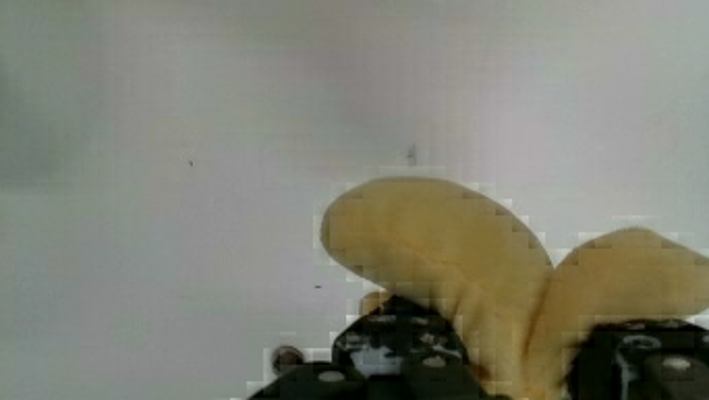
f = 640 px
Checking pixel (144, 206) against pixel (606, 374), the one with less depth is pixel (606, 374).
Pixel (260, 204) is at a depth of 29.8 centimetres.
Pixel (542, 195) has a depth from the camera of 30.2 centimetres.
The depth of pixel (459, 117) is 29.9 centimetres.
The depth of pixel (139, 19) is 29.0 centimetres.
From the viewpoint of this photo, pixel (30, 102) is 29.2 centimetres away.
